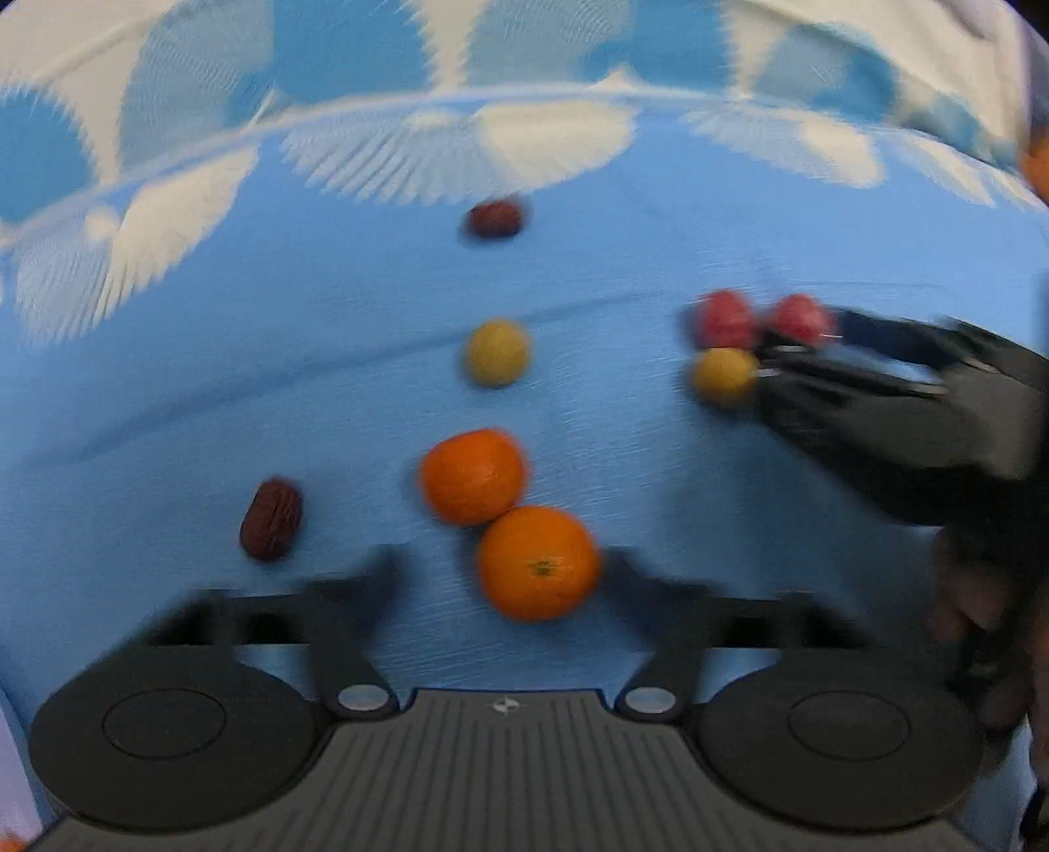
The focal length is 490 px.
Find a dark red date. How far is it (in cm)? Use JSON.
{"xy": [271, 520], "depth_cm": 15.7}
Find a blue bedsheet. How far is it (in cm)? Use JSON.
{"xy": [197, 407], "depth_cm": 19.6}
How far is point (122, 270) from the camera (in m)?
0.252
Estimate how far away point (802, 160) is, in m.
0.307
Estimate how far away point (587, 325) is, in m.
0.211
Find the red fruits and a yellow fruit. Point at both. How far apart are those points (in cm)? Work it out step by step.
Red fruits: pixel (725, 320), depth ~ 19.7 cm
Yellow fruit: pixel (497, 352), depth ~ 18.8 cm
Gap in the image plane ~ 10.2 cm
Depth gap = 19.7 - 18.8 = 0.9 cm
Distance = sqrt(gap in the image plane**2 + depth gap**2) = sqrt(10.2**2 + 0.9**2) = 10.2 cm
